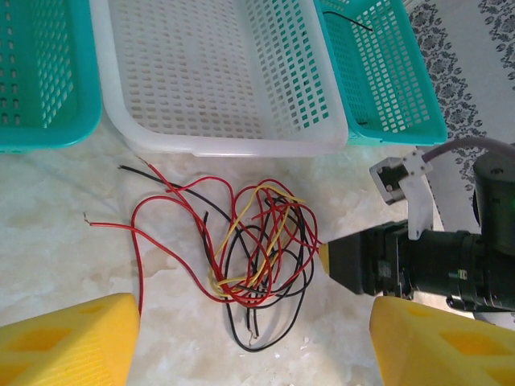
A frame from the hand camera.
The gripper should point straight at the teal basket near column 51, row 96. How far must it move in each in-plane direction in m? Shift it 0.170 m to the left and 0.031 m up.
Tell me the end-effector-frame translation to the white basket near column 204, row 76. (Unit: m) 0.064 m to the left, 0.032 m up and 0.357 m forward.
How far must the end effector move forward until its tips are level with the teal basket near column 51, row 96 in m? 0.200 m from the fingertips.
